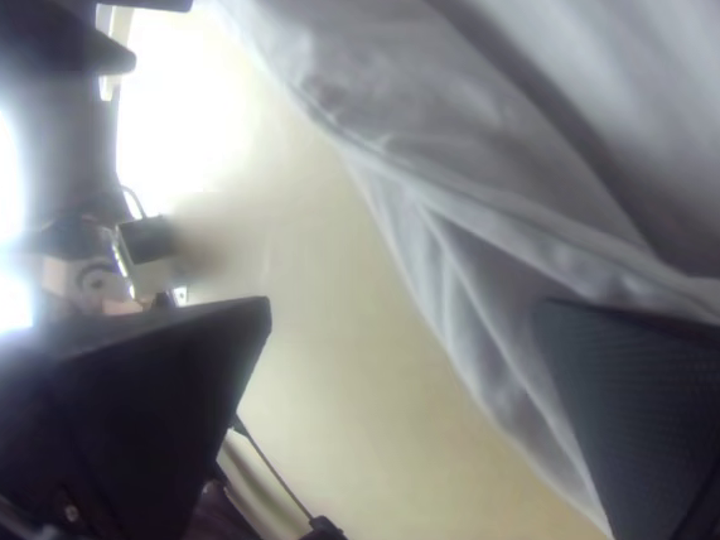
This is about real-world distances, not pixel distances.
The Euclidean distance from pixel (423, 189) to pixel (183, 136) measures 31.4 centimeters.
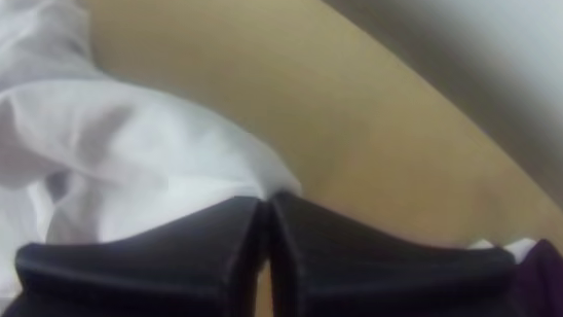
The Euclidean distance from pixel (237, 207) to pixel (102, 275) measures 5.1 centimeters.
